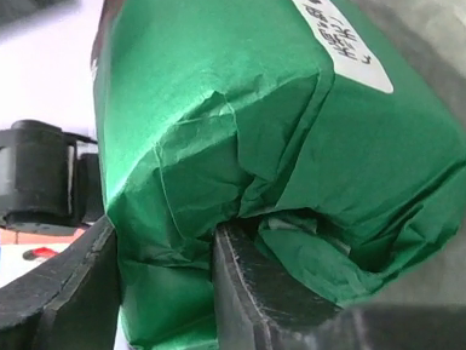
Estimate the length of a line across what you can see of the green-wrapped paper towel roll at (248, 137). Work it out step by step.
Physical size ~ 9.5 cm
Edges: (102, 159), (446, 109)
Size in pixels = sqrt((446 - 102)**2 + (159 - 109)**2) = 348 px
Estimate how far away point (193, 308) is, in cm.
13.3
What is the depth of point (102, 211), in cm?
40.0
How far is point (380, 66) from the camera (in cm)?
12.8
